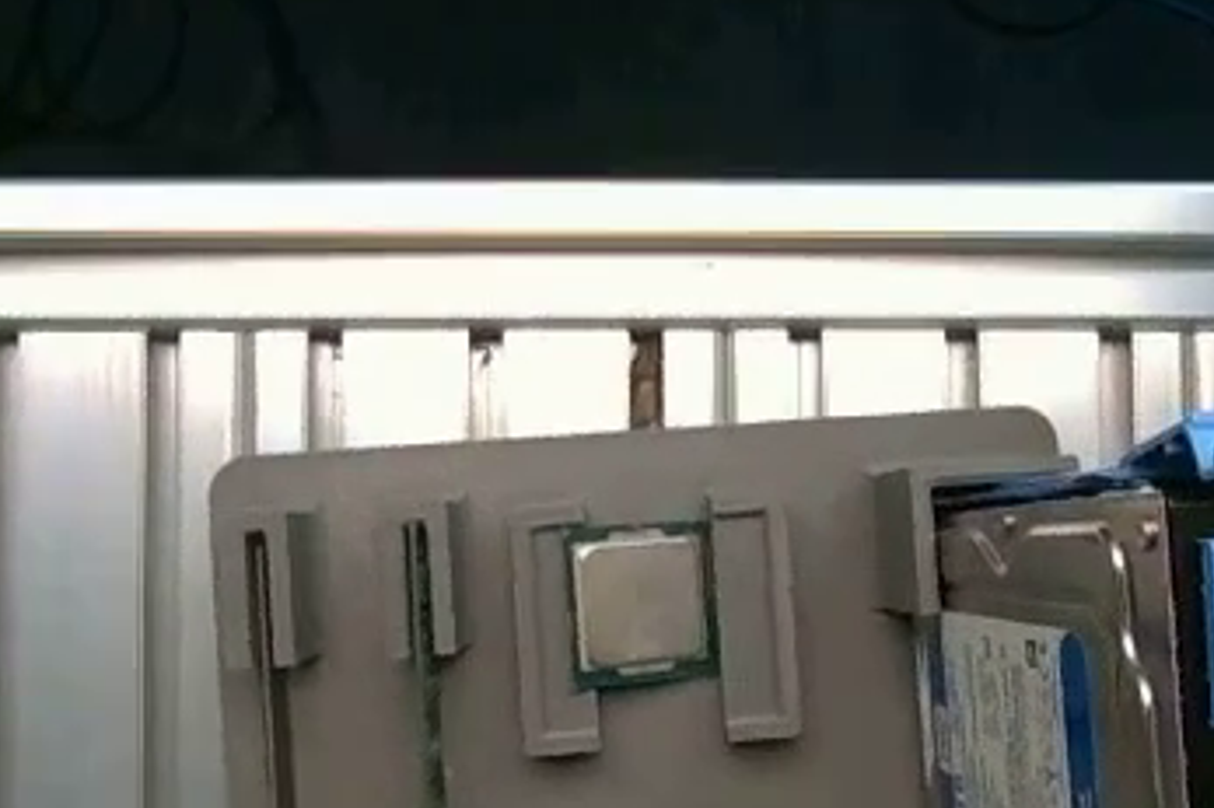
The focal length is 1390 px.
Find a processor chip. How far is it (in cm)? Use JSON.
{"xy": [645, 627], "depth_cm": 32.6}
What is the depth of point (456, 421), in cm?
34.2
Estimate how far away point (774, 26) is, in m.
1.19
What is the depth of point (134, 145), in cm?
116.8
